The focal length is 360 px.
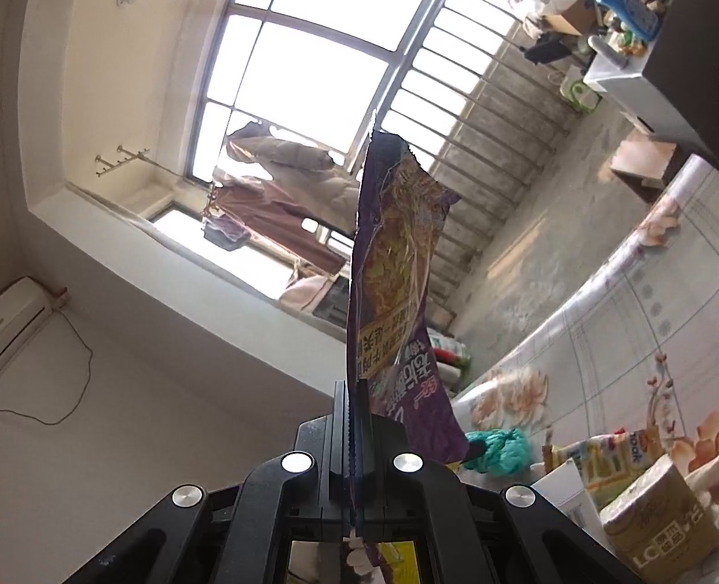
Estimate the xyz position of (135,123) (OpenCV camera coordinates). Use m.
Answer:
(-1.694, -1.299, 2.063)

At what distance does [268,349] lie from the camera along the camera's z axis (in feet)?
4.59

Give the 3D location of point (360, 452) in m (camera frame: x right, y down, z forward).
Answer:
(0.000, 0.040, 0.082)

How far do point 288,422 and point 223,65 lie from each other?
2490 millimetres

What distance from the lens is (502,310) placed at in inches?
66.19

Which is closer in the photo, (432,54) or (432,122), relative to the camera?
(432,54)

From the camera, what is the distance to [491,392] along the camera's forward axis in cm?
46.3

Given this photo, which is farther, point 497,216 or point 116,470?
point 497,216

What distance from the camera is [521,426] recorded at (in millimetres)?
362

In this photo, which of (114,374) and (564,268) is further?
(114,374)

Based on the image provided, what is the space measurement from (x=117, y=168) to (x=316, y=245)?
1.74m

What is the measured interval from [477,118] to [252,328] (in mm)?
1760

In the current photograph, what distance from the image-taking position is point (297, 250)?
2.03m

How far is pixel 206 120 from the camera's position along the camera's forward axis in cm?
240.3

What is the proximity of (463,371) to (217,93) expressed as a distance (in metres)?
2.60

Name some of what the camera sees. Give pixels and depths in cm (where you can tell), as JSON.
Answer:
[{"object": "brown carton", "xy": [659, 522]}, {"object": "green bag", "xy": [497, 447], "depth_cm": 35.8}, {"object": "purple snack bag", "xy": [393, 285]}]

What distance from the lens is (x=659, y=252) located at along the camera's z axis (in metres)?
0.25

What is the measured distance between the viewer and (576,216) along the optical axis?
1.32 m
